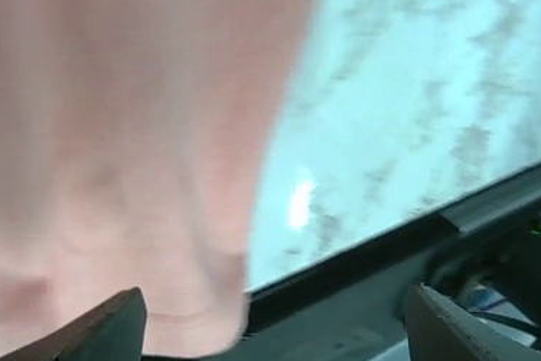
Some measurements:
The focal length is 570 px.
How far forward is the cloth at (49, 59), measured from the fingertips along where the gripper points? -> For the fingertips to be even with the cloth at (49, 59), the arm must advance 3.8 cm.
Left/right offset of the cloth at (49, 59) with respect to the end effector? -> Taken left-right from the claw, the cloth at (49, 59) is located 5.4 cm left.
